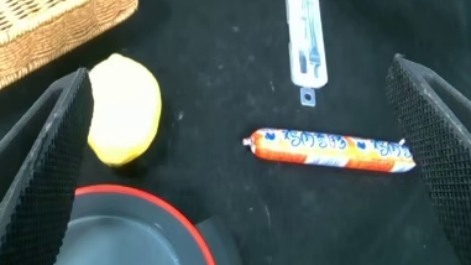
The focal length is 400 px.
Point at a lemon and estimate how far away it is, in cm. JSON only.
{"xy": [124, 110], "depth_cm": 29.8}
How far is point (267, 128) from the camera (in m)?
0.38
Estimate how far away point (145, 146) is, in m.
0.31
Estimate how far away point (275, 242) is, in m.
0.33
